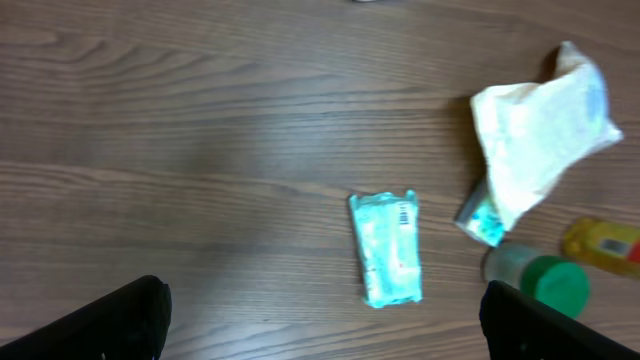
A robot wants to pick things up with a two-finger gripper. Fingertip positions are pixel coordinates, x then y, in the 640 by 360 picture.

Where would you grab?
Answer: [[346, 250], [419, 242]]

